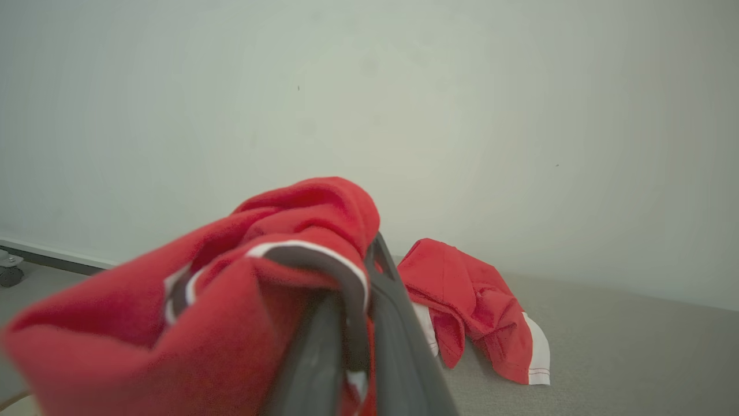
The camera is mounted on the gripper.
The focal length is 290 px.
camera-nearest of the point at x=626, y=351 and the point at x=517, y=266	The point at x=626, y=351.
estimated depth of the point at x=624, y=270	66.4 centimetres.
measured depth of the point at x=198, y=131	59.6 centimetres.
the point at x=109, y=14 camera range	50.7 centimetres.
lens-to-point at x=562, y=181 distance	58.7 centimetres.
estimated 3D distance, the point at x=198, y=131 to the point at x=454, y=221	59.5 centimetres.
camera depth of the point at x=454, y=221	64.6 centimetres.
